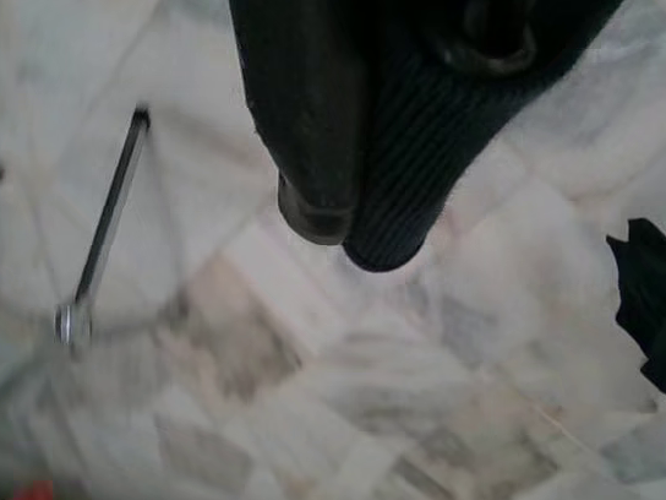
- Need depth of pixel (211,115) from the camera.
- About 32.1 inches
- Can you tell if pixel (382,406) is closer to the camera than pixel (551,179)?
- No
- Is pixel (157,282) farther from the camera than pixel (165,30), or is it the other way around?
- Pixel (157,282)
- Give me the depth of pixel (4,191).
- About 37.0 inches
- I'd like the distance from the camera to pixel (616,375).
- About 37.1 inches
